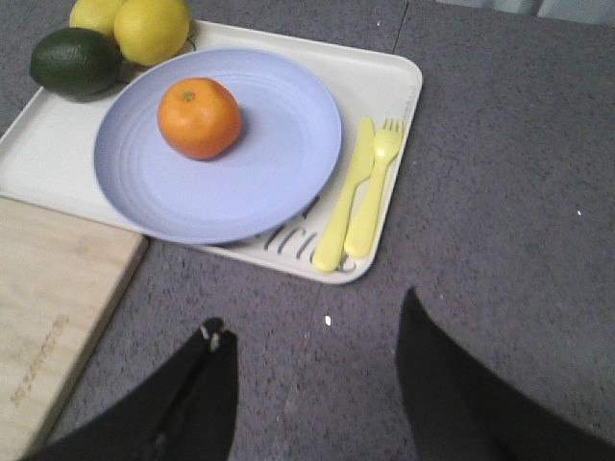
**Which vertical line of a 3x3 composition grid lies closer to the orange at (199, 115): right or left?**
Left.

**Sideways bump of the orange at (199, 115) with the gripper: leading edge is right or left, camera view?**
Left.

**If the tray at (48, 144) were pushed a little toward the right edge of the frame, would it get farther from the centre?**
No.

